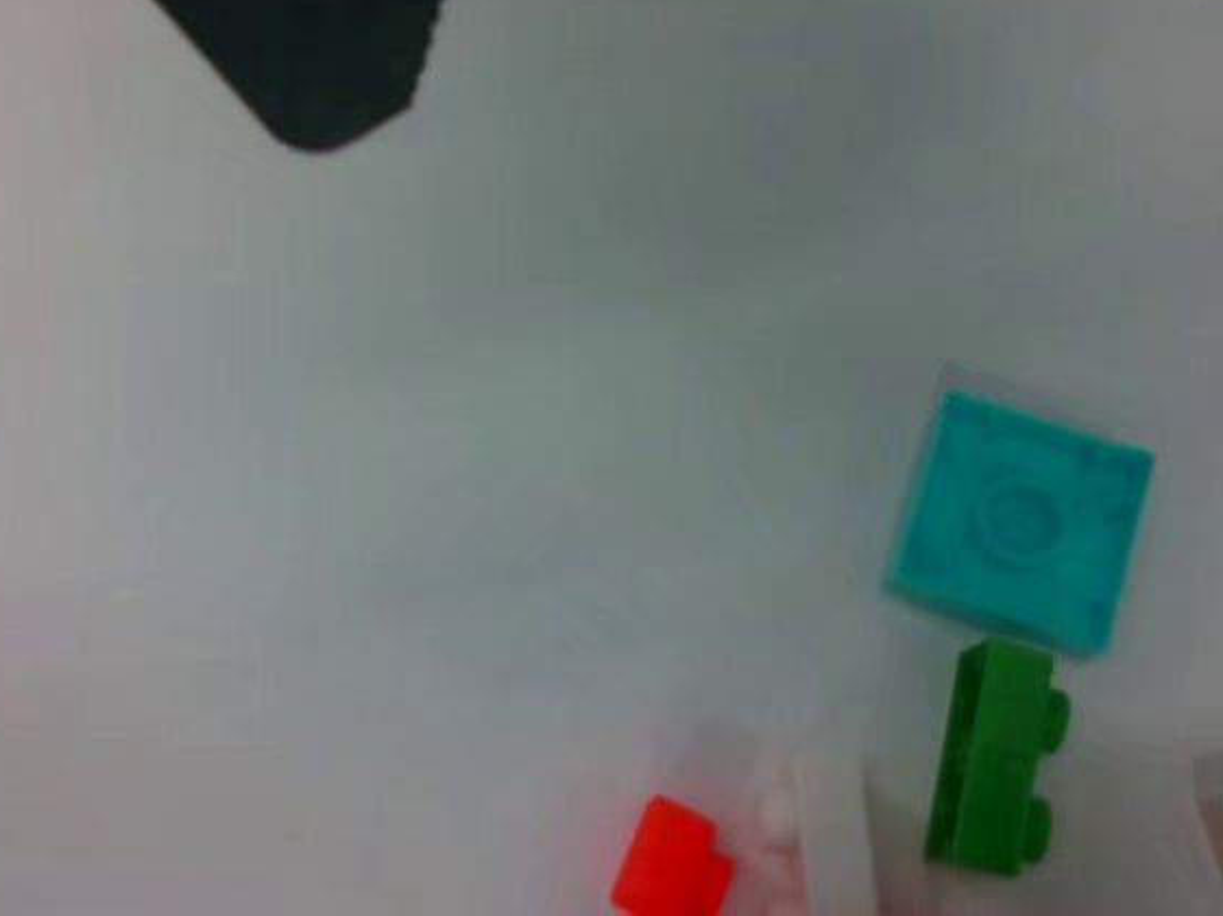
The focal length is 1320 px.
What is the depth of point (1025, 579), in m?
0.20
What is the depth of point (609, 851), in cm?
19.3
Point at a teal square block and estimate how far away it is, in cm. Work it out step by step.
Pixel: (1021, 533)
Edge pixels: (918, 493), (1129, 557)
Apparent span = sqrt((1129 - 918)**2 + (557 - 493)**2) = 220 px
Real span ~ 3.1 cm
Depth = focal length * real span / apparent span = 1320 * 3.1 / 220 = 18.6 cm
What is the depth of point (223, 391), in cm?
21.7
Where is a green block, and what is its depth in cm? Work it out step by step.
Pixel: (990, 827)
Edge pixels: (983, 868), (1021, 647)
Apparent span = sqrt((1021 - 983)**2 + (868 - 647)**2) = 224 px
Real span ~ 3.0 cm
Depth = focal length * real span / apparent span = 1320 * 3.0 / 224 = 17.7 cm
